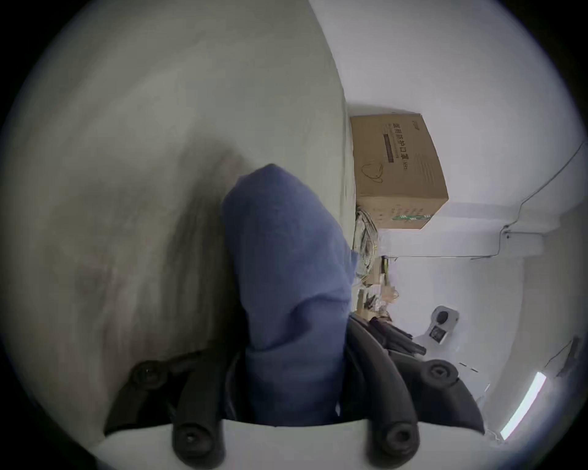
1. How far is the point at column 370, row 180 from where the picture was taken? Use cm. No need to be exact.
78 cm
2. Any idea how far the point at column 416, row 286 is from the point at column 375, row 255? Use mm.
2289 mm
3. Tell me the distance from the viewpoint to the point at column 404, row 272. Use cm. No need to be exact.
243 cm
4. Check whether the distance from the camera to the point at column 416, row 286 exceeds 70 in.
Yes
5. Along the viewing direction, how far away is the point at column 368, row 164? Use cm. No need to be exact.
81 cm
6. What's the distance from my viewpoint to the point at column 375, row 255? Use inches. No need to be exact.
32 in
